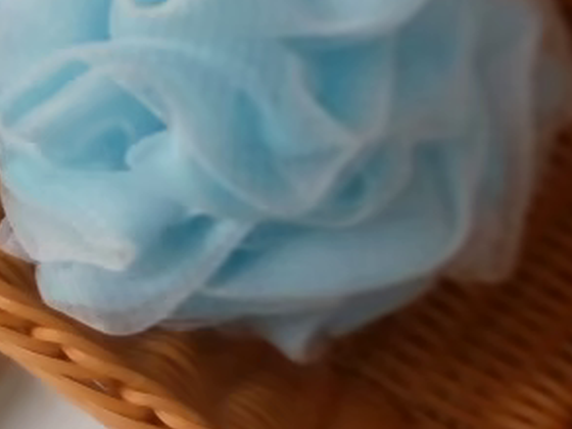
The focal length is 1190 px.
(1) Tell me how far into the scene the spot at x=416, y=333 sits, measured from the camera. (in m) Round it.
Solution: About 0.36 m
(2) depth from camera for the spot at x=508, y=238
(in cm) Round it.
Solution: About 34 cm
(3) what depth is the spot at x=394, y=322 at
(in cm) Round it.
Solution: About 37 cm
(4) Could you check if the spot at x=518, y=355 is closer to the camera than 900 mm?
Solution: Yes
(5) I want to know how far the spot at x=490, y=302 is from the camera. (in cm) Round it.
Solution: About 36 cm
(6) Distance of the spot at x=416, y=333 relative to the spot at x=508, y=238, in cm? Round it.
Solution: About 4 cm
